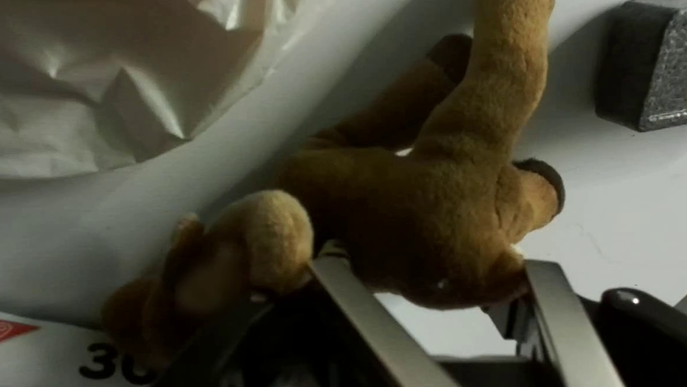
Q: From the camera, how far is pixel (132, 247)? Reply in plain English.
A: Estimated at 18.5 centimetres.
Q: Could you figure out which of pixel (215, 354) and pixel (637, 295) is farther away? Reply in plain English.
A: Pixel (637, 295) is more distant.
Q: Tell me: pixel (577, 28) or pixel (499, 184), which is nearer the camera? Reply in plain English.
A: That would be pixel (499, 184).
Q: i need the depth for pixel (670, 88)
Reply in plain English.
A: It's 18.2 centimetres away.
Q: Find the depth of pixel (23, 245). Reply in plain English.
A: Roughly 17.3 centimetres.
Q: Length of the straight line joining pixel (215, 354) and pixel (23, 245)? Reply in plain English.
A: That's roughly 13.5 centimetres.
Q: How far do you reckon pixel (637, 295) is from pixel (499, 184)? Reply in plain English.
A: approx 4.7 centimetres
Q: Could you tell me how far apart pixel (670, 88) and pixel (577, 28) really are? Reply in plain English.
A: Somewhere around 4.6 centimetres.
